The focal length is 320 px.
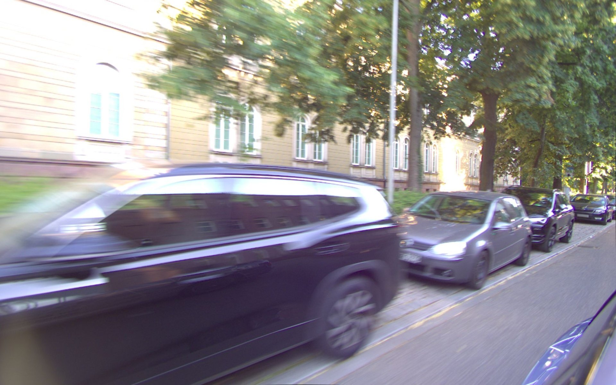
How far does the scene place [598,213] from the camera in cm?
1553

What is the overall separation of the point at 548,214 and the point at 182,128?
53.6 ft

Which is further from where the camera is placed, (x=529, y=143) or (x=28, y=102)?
(x=529, y=143)

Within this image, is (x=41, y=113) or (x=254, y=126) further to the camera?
(x=254, y=126)

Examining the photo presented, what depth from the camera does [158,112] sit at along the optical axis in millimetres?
15976

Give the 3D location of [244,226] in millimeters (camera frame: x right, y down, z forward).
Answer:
(-708, 427, 3809)

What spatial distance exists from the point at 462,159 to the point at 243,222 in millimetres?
43673

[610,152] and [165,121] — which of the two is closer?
[165,121]

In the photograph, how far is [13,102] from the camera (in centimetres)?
1246

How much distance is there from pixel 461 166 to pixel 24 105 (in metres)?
42.7

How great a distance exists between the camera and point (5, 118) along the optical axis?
12340 millimetres

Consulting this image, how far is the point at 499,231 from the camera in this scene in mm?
5280

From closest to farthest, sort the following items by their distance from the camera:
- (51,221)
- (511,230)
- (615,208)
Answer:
(51,221)
(511,230)
(615,208)

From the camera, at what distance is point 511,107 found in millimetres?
18573

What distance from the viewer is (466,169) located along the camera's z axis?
42724 millimetres

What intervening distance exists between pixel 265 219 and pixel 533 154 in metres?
28.0

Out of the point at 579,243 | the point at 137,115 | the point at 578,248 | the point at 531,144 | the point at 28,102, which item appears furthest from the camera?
the point at 531,144

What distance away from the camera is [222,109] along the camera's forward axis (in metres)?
5.73

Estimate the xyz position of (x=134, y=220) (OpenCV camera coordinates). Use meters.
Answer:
(-1.65, 0.30, 3.10)

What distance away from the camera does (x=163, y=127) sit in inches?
635

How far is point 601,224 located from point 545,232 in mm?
10252

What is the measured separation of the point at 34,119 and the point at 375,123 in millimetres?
14762

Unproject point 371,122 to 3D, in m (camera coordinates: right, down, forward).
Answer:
(3.37, -3.18, 15.85)
